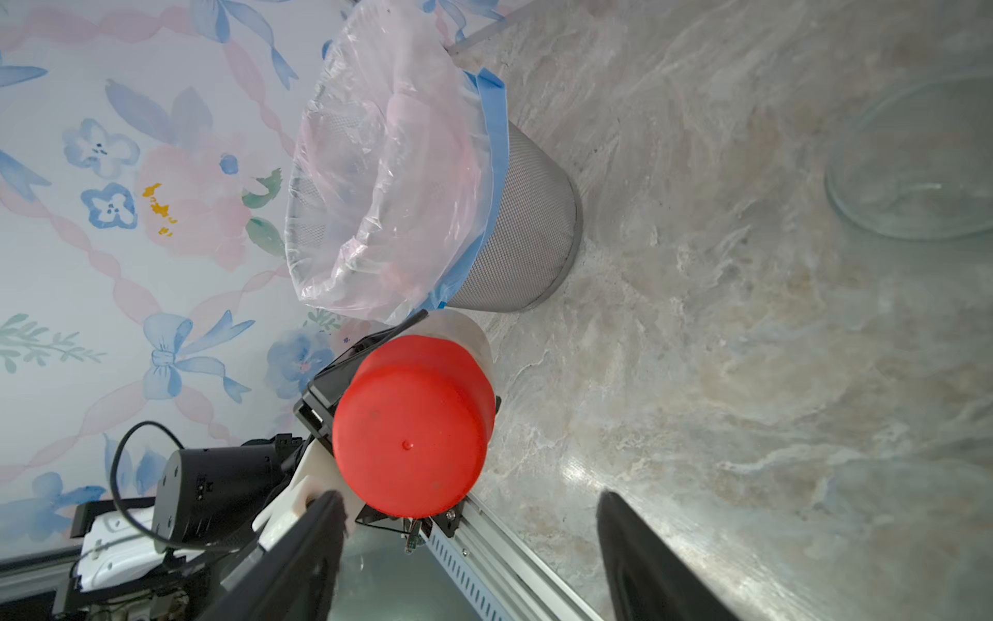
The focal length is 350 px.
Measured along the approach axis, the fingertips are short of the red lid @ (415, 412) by 3.9 cm.
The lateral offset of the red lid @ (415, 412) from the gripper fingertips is 2.3 cm left.
